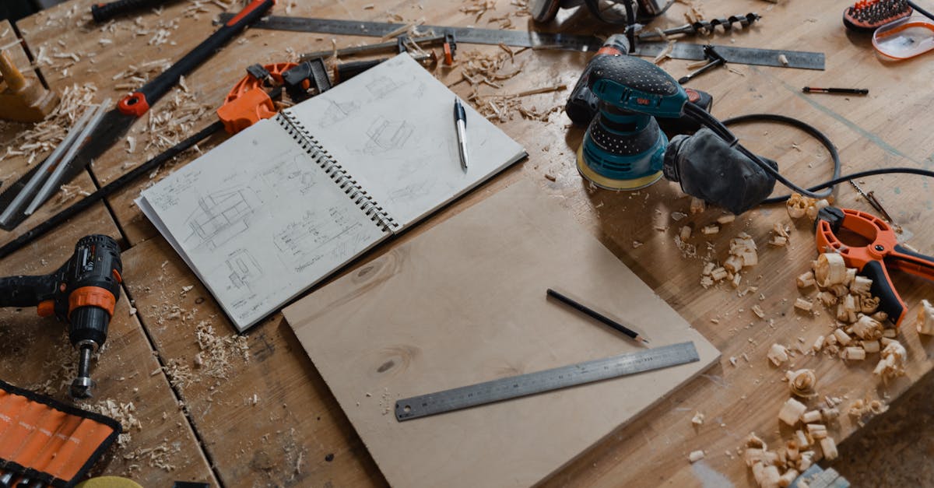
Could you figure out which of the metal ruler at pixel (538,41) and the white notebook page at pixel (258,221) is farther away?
The metal ruler.
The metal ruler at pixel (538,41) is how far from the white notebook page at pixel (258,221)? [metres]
Approximately 0.489 metres.
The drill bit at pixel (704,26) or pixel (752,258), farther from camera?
The drill bit at pixel (704,26).
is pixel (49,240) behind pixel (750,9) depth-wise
No.
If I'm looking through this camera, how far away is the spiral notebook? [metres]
Approximately 1.070 metres.
